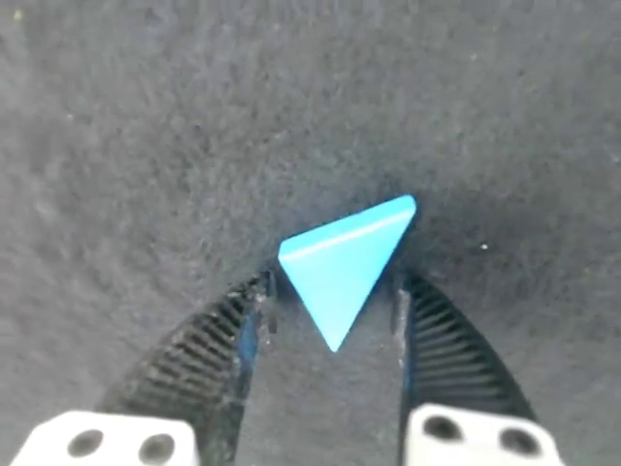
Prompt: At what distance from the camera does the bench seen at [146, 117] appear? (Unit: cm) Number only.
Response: 10.0

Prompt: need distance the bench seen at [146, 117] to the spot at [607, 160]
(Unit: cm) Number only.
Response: 10.6

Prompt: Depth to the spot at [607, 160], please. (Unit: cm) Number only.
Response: 10.1

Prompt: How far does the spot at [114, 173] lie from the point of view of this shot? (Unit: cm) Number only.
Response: 10.7

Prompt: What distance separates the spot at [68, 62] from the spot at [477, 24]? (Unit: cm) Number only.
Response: 8.7

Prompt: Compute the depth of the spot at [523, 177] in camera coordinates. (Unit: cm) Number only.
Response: 10.3

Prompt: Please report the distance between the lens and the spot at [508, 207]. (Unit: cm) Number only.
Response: 10.7

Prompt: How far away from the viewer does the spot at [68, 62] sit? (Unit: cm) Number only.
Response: 9.6

